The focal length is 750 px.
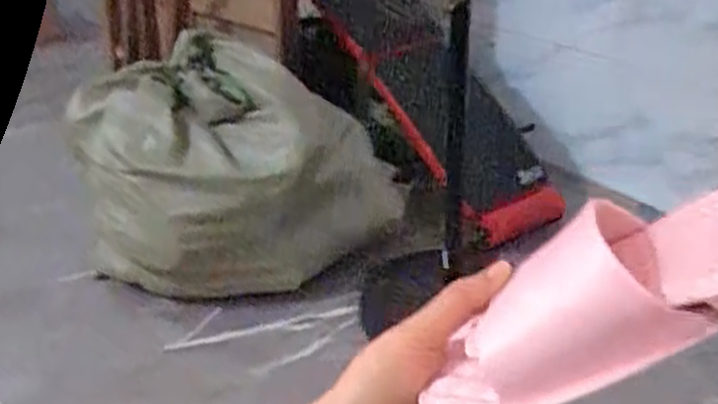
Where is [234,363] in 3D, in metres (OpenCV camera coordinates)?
(-0.284, 0.367, 1.717)

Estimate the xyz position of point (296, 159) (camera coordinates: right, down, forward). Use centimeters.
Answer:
(-13.6, -9.3, 164.2)

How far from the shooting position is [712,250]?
314 mm

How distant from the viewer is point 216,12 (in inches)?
86.60

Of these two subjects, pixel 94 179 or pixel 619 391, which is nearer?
pixel 619 391

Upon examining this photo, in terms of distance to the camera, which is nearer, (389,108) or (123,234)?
(123,234)

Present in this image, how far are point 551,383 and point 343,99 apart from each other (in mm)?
2026

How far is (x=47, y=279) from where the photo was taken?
6.946 feet

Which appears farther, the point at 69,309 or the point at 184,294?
the point at 69,309

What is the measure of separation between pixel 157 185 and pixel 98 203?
0.277 m

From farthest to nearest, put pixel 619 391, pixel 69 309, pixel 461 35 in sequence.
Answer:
pixel 69 309 → pixel 461 35 → pixel 619 391

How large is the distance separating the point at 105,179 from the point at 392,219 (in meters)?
0.675

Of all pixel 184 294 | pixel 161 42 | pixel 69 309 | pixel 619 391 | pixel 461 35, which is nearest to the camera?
pixel 619 391

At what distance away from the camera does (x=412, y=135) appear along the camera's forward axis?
2056mm

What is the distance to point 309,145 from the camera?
163.5 cm

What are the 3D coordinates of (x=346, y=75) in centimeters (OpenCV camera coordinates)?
(-3.7, -38.2, 227.1)

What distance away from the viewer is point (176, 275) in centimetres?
174.3

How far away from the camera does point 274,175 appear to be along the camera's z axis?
1.660 metres

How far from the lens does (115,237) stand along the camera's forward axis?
1.800m

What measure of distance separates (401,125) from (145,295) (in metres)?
0.807

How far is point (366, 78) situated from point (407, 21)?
34.3 centimetres

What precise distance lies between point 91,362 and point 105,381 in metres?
0.074

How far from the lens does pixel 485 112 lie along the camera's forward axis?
1912 mm
